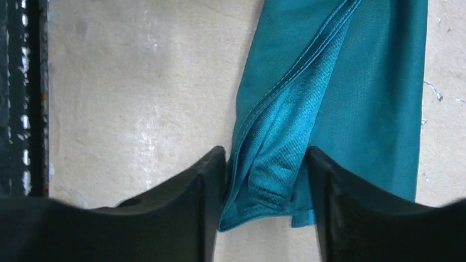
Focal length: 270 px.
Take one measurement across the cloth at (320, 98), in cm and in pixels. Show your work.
Physical span ≈ 11.3 cm
Edge pixels: (238, 94), (421, 105)
Span in pixels = √((421 − 238)² + (105 − 94)²) = 183 px
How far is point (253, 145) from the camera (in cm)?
13.9
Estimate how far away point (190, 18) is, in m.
0.161
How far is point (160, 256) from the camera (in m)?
0.062
